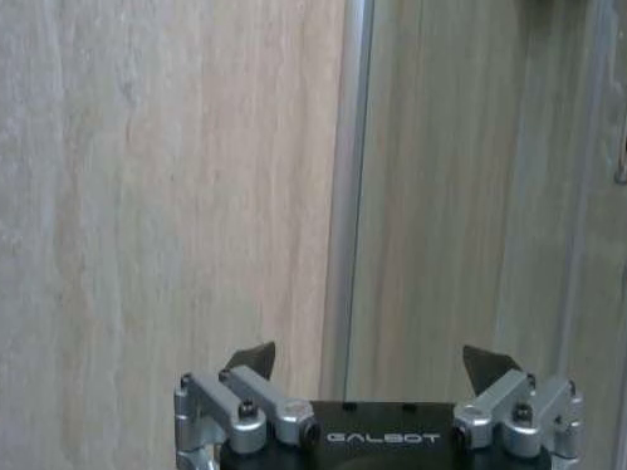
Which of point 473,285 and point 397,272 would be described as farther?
point 397,272

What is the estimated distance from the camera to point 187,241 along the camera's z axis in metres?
0.557

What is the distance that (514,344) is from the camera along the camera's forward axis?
529 mm

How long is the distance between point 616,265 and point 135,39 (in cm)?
59.5

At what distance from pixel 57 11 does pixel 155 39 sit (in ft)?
0.315

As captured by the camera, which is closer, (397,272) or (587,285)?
(587,285)

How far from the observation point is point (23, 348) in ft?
1.494

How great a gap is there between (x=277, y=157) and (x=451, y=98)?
269 mm

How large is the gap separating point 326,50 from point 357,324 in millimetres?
352

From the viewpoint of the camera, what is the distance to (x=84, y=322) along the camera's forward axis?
489 mm

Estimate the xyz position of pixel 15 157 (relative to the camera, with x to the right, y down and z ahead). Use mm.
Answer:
(-291, -58, 428)

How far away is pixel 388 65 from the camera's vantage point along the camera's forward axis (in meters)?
0.656

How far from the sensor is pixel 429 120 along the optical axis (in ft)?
1.984

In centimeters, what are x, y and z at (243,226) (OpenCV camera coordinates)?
(-10.1, -1.0, 60.9)

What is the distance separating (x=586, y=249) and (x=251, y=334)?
47.1 cm

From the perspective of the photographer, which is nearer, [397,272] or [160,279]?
[160,279]

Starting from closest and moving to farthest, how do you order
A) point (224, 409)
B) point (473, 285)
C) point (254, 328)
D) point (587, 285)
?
point (224, 409) → point (587, 285) → point (473, 285) → point (254, 328)

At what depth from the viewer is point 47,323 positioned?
18.32 inches

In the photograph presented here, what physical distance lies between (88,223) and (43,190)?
1.92 inches

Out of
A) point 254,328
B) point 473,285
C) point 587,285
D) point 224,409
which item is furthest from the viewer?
point 254,328

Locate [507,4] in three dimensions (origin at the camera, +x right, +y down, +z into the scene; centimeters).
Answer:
(25.9, -23.2, 52.0)

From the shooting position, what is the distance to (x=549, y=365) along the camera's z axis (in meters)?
0.499

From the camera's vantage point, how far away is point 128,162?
1.626 ft
